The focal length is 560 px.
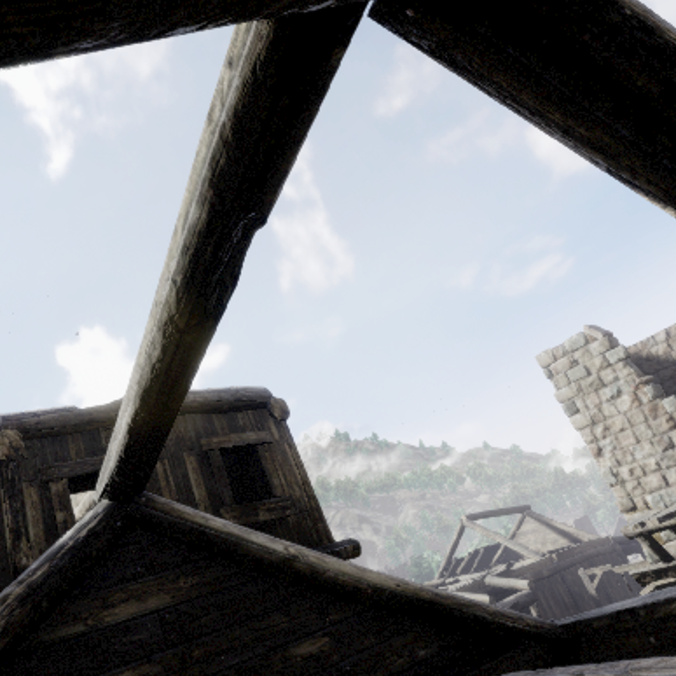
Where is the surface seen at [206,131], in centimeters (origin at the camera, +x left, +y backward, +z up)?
(58, -240, 90)

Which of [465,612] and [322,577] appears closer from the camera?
[322,577]

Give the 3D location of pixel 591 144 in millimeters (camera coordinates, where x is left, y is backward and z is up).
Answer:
(-890, -2164, 695)

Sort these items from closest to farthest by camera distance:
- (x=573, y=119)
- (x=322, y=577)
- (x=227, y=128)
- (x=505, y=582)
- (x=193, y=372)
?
(x=573, y=119) → (x=227, y=128) → (x=193, y=372) → (x=322, y=577) → (x=505, y=582)

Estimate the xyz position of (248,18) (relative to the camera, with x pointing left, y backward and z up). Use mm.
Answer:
(204, -1229, 705)

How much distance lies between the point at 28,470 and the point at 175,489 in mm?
2033

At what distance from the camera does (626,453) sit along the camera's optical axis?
1627 centimetres

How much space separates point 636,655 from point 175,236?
607 centimetres

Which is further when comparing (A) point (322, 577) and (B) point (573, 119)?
(A) point (322, 577)

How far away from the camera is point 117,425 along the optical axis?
164 inches

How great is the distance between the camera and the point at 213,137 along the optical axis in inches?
92.2

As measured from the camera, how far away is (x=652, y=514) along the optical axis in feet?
48.3

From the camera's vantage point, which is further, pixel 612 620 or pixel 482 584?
pixel 482 584

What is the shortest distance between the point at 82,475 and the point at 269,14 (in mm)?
7297

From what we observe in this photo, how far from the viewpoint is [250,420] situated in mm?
9390

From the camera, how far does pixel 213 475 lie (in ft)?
27.4

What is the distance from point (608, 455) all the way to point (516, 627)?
1174cm

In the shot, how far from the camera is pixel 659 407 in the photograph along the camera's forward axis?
1578 centimetres

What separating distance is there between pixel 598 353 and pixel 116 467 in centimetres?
1526

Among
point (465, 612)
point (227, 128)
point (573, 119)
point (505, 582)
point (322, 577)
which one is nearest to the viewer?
point (573, 119)

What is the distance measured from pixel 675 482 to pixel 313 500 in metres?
10.9

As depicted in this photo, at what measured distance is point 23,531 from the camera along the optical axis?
642cm

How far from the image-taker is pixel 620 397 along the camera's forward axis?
1640 cm
